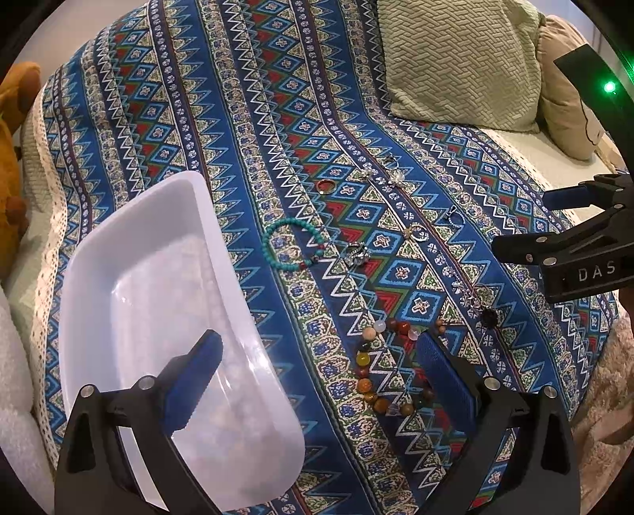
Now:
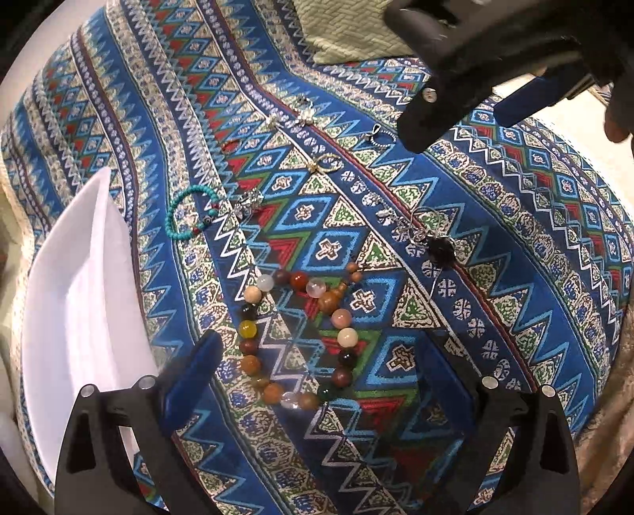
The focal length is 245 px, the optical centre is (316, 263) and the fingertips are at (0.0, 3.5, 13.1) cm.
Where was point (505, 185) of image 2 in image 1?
[531, 271]
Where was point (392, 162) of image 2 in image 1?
[462, 242]
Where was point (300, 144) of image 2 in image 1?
[393, 206]
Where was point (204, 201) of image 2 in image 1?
[305, 236]
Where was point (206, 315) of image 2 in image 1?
[320, 345]
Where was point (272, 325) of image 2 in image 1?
[382, 357]
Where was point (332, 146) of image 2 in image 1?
[419, 216]
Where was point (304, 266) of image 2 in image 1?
[403, 316]
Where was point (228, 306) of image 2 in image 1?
[341, 339]
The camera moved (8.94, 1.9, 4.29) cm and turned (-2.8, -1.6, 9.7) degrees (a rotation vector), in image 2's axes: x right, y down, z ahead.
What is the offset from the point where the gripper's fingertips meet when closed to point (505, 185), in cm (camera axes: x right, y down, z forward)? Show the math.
Match in image 1: (531, 271)
Lens distortion: too large to triangulate
Estimated depth ≈ 13.3 cm
Right of the camera ≈ 14.0 cm
Down from the camera ≈ -5.8 cm
From the fingertips = (right, down, depth) − fingertips = (14.0, -5.8, 13.3) − (0.0, 3.5, 13.1) = (14.0, -9.3, 0.2) cm
If I closed now, would that point be between the fingertips? no
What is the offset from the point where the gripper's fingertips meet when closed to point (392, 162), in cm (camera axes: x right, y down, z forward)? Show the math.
Match in image 1: (462, 242)
Lens distortion: too large to triangulate
Estimated depth ≈ 16.5 cm
Right of the camera ≈ 5.7 cm
Down from the camera ≈ -7.5 cm
From the fingertips = (right, down, depth) − fingertips = (5.7, -7.5, 16.5) − (0.0, 3.5, 13.1) = (5.7, -11.0, 3.4) cm
If I closed now, would that point be between the fingertips? no
